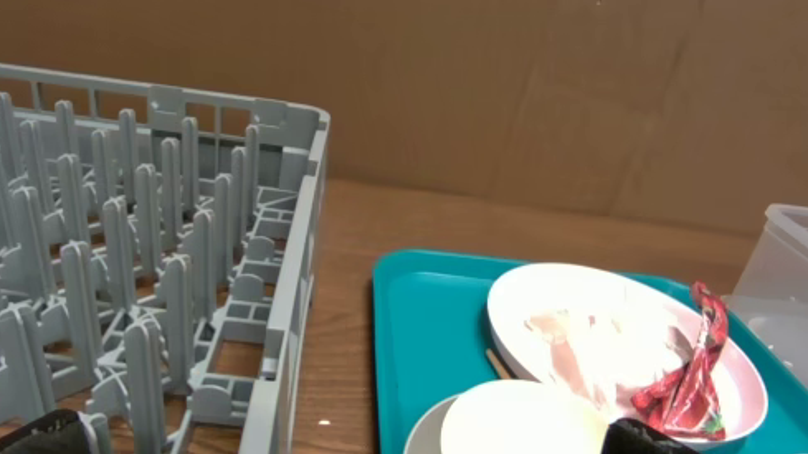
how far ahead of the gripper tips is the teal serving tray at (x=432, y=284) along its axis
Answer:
Roughly 32.1 centimetres.
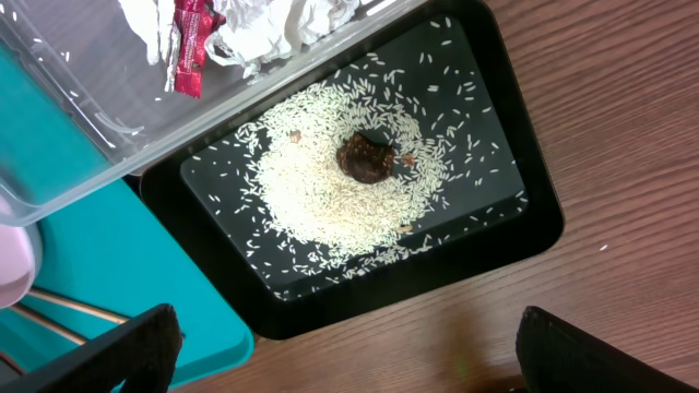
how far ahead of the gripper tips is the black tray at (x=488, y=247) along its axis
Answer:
Roughly 17.1 centimetres.
